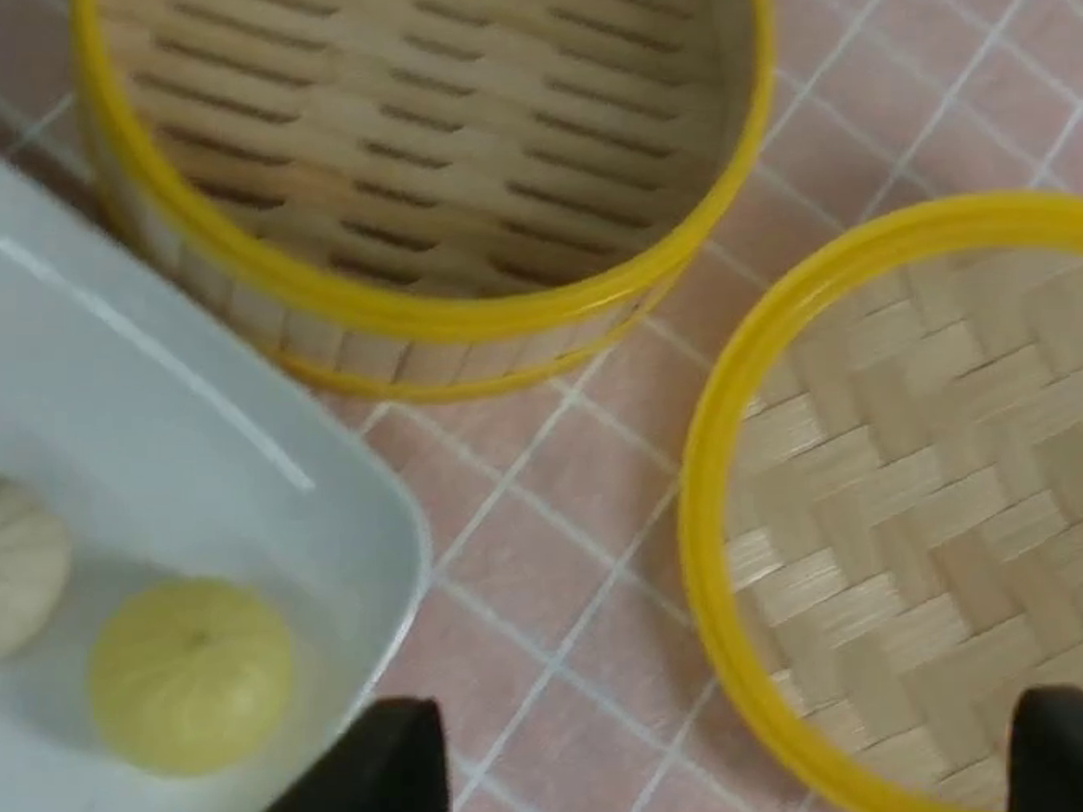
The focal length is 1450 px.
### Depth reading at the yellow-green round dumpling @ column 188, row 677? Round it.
40 cm

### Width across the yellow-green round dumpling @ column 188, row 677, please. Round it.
5 cm

